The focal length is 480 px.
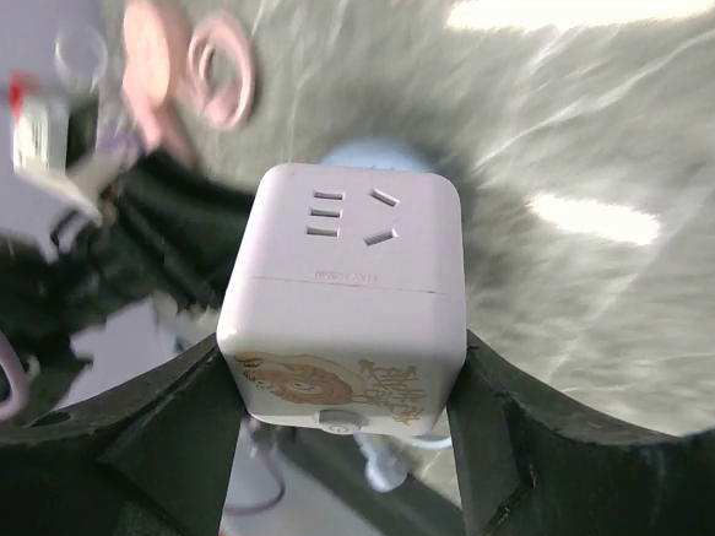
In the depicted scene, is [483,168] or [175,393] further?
[483,168]

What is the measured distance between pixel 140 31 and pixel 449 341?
1.759 ft

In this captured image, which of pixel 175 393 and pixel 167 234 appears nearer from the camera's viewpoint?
pixel 175 393

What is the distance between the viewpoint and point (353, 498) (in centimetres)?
56.0

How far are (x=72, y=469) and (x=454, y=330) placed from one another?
74mm

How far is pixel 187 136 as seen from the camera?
22.22 inches

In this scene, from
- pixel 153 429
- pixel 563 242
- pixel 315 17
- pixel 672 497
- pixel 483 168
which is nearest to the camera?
pixel 672 497

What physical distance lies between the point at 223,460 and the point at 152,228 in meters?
0.195

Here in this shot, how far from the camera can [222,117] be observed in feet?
1.490

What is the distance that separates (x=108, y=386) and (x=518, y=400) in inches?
35.53

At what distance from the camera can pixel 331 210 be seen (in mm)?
125

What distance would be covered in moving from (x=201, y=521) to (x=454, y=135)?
0.885 ft

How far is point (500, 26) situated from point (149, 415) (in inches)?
10.72

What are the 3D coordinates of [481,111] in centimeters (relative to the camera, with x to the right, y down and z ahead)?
(7.6, -9.6, 29.4)

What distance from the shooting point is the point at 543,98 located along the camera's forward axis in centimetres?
26.5

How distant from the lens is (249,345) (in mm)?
105

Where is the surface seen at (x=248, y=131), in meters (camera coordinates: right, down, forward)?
(-0.107, -0.133, 0.473)

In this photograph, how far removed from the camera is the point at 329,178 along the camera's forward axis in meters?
0.133

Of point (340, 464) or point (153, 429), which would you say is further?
point (340, 464)

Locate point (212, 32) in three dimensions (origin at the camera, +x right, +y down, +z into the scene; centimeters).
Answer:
(-13.6, -22.1, 45.2)

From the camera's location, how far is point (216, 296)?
0.307 m

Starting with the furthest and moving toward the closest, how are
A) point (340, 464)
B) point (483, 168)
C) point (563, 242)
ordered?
point (340, 464)
point (483, 168)
point (563, 242)

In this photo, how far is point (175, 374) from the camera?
0.099 metres
